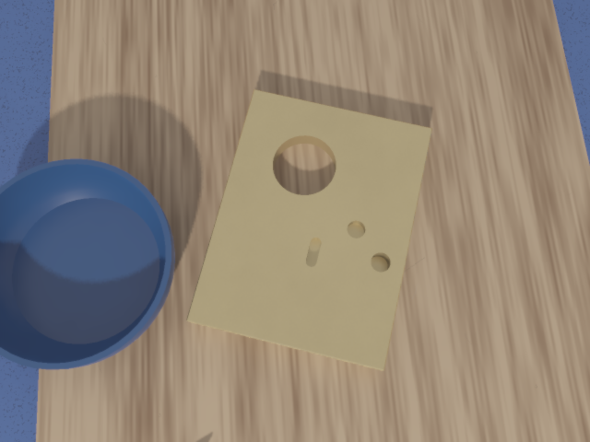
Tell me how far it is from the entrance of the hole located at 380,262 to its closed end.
9 mm
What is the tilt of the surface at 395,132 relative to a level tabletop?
0 deg
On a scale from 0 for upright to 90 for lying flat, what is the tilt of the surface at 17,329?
34 deg
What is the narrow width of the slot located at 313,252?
5 mm
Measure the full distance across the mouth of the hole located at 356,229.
9 mm
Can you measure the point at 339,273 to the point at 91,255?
125 mm
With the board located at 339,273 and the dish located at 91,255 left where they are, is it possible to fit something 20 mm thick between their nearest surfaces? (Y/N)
N
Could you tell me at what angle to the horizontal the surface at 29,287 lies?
0 deg
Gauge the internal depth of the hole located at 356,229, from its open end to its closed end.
5 mm
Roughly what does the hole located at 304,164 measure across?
33 mm
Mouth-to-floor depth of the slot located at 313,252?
6 mm
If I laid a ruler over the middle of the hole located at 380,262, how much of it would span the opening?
10 mm
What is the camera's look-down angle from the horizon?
75 deg
